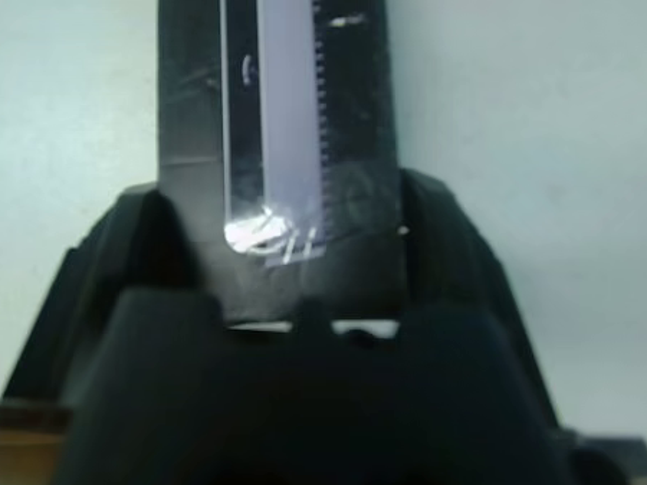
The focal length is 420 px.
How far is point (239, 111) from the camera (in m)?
0.10
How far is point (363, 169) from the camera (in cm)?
9.9
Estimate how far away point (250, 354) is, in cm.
5.2
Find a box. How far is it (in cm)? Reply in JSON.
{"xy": [279, 167], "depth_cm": 10.0}
